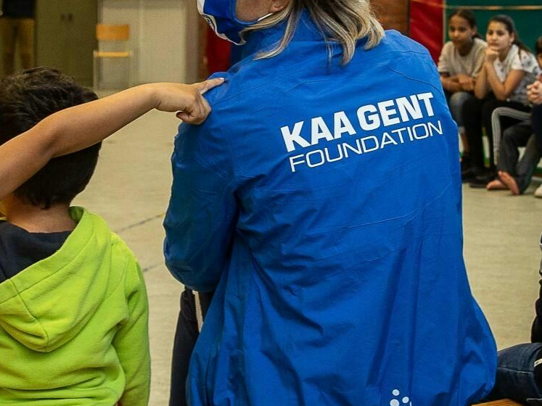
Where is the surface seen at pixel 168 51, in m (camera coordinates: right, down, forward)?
(-1.26, -1.86, 15.50)

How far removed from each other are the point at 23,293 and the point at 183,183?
292 mm

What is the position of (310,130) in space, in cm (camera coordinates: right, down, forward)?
(5, -10, 176)

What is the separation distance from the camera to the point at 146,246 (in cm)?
539

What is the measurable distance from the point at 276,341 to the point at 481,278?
3.13 metres

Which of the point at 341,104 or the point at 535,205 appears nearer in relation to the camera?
the point at 341,104

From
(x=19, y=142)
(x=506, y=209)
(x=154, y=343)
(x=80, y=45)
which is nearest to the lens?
(x=19, y=142)

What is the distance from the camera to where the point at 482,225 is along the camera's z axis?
6120 mm

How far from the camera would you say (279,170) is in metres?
1.75

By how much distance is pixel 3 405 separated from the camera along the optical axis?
1731 mm

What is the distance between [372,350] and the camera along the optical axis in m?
1.78

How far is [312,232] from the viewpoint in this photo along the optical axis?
1.77 meters

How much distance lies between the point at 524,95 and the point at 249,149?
5938 millimetres

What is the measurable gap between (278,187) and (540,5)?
11.8 meters

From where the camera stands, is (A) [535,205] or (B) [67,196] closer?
(B) [67,196]

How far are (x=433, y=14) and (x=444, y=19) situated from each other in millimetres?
318

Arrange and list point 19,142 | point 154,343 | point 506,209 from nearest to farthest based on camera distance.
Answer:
point 19,142 < point 154,343 < point 506,209

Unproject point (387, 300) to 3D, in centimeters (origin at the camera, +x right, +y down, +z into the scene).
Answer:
(16, 14, 179)

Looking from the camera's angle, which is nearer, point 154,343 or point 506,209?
point 154,343

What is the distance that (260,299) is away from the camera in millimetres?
1800

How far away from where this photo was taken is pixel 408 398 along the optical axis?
6.02 ft

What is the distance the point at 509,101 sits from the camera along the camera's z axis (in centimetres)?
746

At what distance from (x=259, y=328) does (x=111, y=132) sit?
35 centimetres
